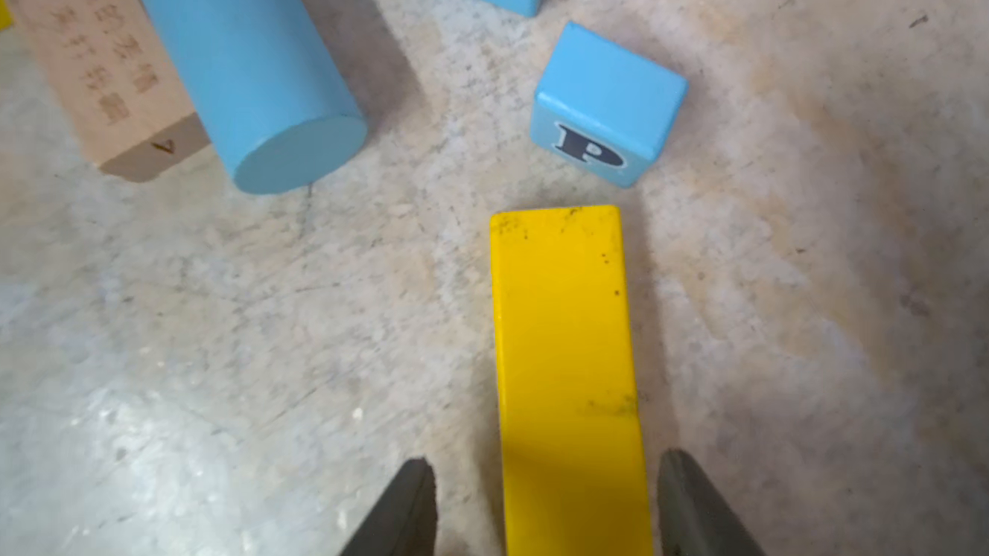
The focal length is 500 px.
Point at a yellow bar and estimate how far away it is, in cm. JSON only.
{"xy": [573, 464], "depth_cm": 10.6}
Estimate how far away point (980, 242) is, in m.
0.14
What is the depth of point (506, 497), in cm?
10.4
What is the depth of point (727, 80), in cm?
13.6
